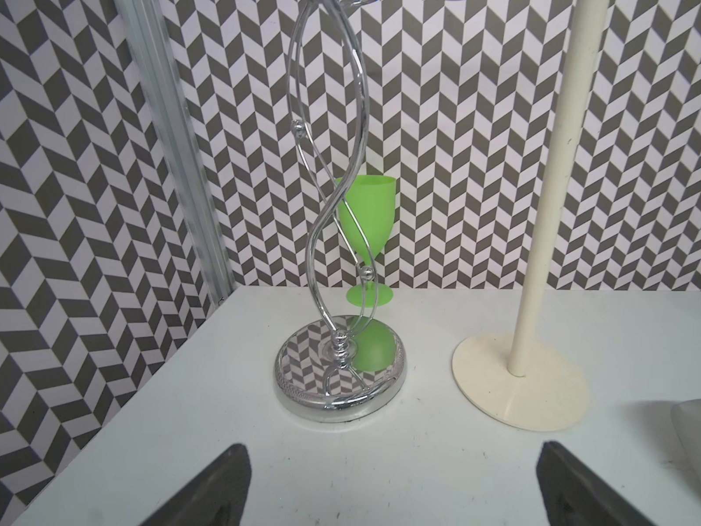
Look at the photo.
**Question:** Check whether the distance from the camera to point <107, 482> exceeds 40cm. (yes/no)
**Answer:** No

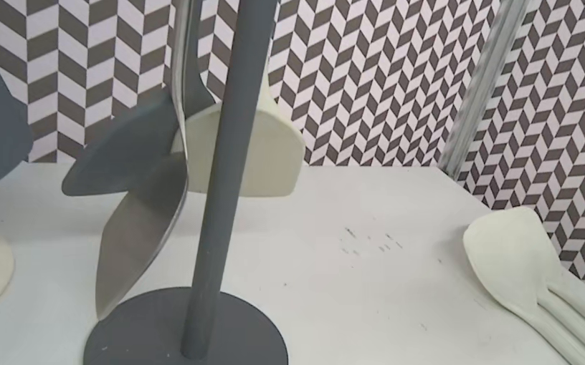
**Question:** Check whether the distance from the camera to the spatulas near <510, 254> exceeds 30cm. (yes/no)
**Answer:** Yes

